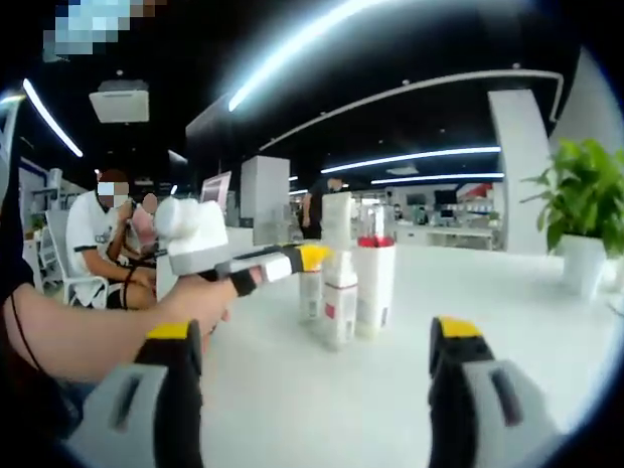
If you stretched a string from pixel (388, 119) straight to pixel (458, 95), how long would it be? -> Estimated: 1.40 metres.
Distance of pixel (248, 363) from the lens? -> It's roughly 0.19 metres from the lens.
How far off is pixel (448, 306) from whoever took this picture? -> About 0.32 metres from the camera.
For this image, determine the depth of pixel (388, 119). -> I'd estimate 3.17 metres.
